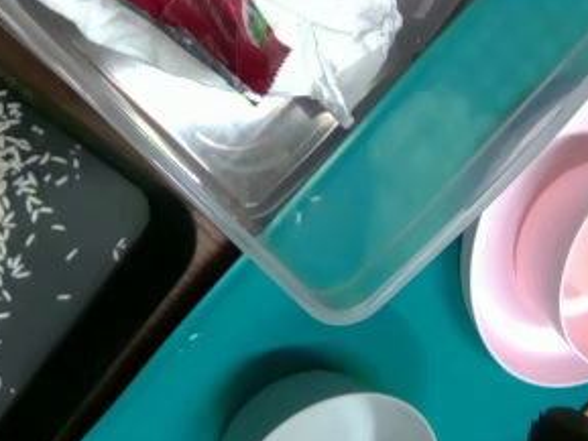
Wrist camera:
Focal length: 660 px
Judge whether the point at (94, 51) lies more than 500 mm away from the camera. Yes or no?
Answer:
No.
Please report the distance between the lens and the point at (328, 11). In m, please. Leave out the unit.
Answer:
0.281
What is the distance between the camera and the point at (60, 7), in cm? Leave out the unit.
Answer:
23.8
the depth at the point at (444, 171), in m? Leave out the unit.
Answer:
0.284
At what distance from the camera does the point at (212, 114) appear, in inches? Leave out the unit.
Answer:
11.6
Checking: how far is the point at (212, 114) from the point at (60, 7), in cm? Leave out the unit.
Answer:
8.2
